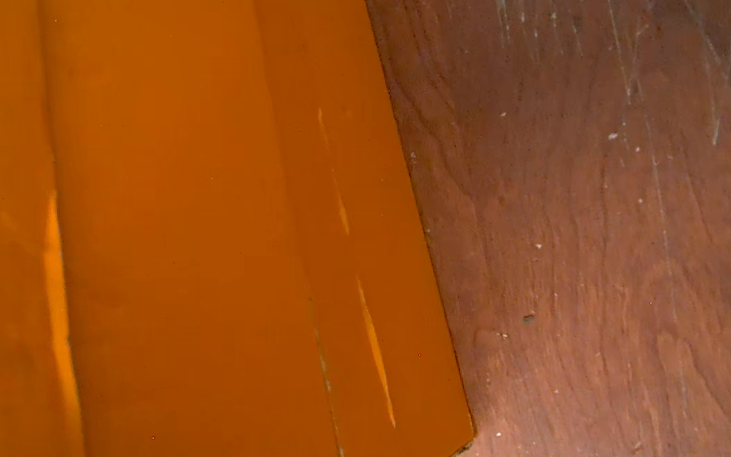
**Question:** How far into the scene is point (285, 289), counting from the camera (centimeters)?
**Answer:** 13.1 centimeters or so.

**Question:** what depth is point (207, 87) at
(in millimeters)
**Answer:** Somewhere near 123 millimeters.

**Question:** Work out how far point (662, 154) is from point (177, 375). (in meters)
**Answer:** 0.197 meters or so.

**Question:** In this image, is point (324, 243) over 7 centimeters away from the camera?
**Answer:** yes

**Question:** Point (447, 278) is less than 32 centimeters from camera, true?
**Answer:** yes

